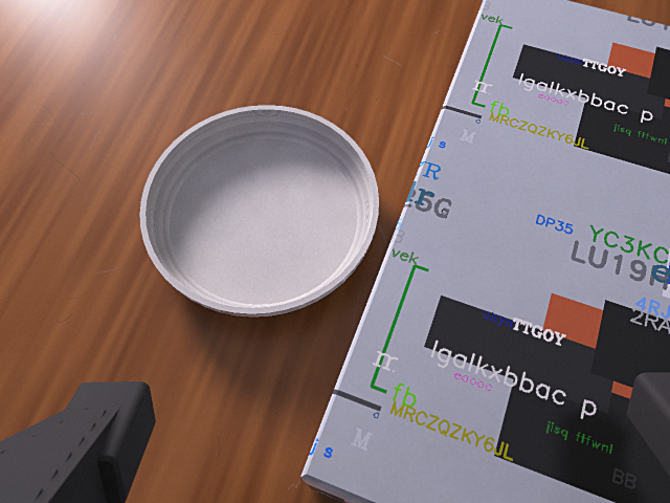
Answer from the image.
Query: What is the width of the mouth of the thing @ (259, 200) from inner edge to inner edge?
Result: 62 mm
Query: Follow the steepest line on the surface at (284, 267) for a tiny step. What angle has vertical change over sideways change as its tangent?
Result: 0 deg
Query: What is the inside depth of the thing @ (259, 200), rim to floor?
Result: 9 mm
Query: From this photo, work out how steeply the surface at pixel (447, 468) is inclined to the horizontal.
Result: 0 deg
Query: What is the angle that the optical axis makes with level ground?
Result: 65 deg
